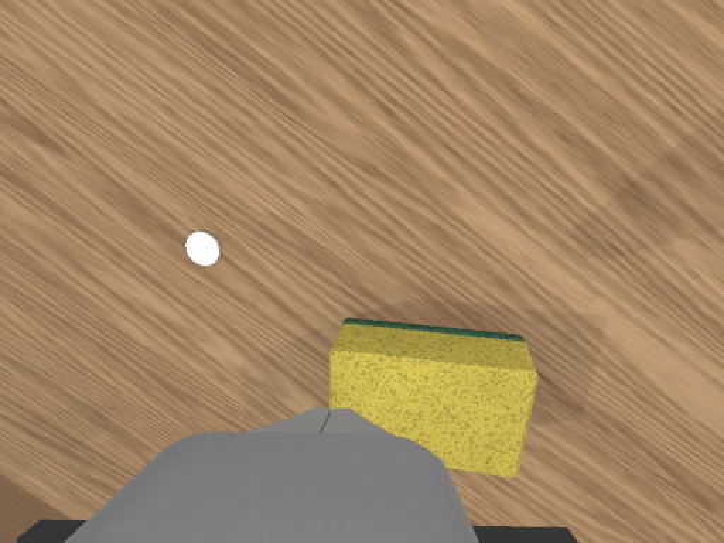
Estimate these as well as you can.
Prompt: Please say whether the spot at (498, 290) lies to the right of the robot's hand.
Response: yes

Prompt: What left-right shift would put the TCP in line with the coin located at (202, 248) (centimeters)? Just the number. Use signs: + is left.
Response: 7.7

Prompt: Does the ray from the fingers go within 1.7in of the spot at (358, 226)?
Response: no

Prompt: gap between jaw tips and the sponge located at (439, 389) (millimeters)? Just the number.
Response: 71

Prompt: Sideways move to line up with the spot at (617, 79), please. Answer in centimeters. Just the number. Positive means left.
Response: -11.4

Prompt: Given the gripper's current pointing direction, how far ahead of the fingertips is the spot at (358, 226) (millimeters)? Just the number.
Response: 73

